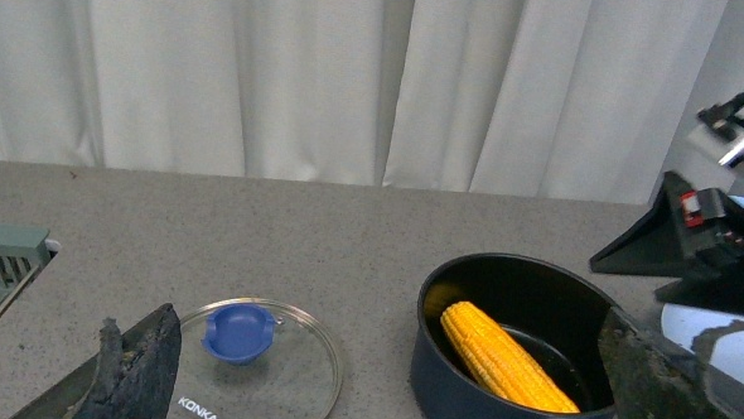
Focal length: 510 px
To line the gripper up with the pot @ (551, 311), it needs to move 181 millimeters right.
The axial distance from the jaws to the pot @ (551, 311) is 276 millimeters.
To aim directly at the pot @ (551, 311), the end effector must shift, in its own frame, down.
